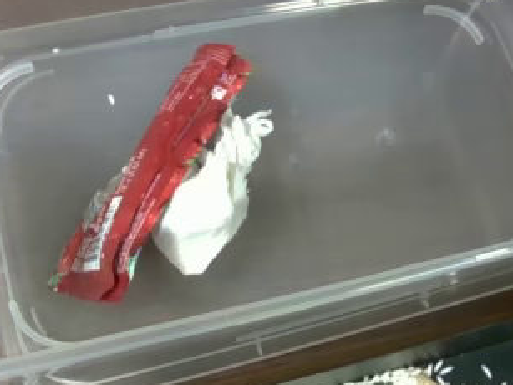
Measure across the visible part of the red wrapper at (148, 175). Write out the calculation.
Real span ~ 13.0 cm
Edge pixels: (79, 297), (223, 45)
Span in the image = sqrt((223 - 79)**2 + (297 - 45)**2) = 290 px
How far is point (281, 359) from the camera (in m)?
0.25
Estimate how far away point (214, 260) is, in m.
0.26
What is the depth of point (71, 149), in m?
0.26
